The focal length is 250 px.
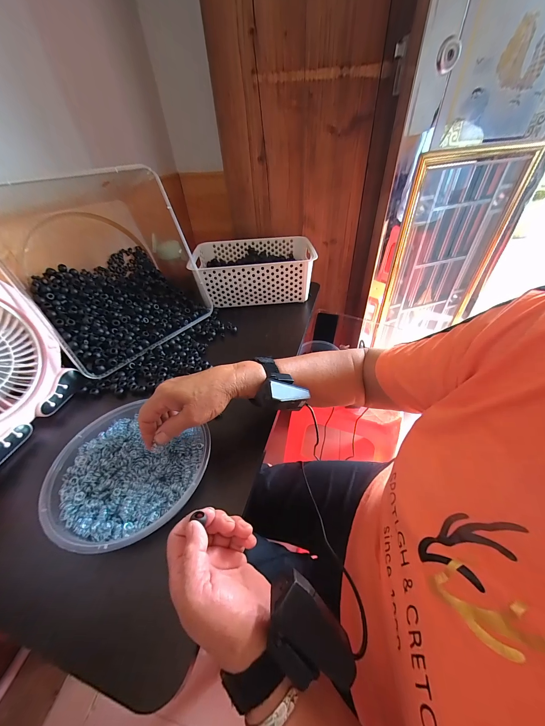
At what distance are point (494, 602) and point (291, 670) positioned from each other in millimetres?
136

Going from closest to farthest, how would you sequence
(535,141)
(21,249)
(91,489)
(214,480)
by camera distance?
(91,489)
(214,480)
(21,249)
(535,141)

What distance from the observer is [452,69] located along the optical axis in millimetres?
486

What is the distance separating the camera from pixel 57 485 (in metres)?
0.298

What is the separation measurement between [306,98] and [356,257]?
1.396ft

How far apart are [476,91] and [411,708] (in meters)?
0.924

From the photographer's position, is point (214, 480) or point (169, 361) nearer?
point (214, 480)

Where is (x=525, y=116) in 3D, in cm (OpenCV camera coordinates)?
(58.5, -57.1, 58.8)

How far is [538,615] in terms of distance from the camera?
13.0 cm

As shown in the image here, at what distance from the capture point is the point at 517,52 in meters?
0.500

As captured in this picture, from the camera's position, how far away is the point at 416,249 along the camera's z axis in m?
0.744

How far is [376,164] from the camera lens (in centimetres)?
68.0

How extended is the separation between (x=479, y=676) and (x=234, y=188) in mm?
937

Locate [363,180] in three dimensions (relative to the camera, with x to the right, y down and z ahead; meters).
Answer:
(0.252, -0.505, 0.702)

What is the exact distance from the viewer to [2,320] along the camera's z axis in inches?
14.13

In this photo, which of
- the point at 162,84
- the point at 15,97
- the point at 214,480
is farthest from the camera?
the point at 162,84

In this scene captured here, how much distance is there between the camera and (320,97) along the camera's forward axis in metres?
0.566

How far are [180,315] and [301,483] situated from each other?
445 mm

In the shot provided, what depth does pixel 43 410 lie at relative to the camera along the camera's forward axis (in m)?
0.404

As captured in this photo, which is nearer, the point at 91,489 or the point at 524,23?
the point at 91,489

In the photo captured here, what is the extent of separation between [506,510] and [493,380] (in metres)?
0.093

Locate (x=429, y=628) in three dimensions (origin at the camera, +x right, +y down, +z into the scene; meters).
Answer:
(0.106, 0.179, 0.171)

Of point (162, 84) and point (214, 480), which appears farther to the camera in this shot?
point (162, 84)
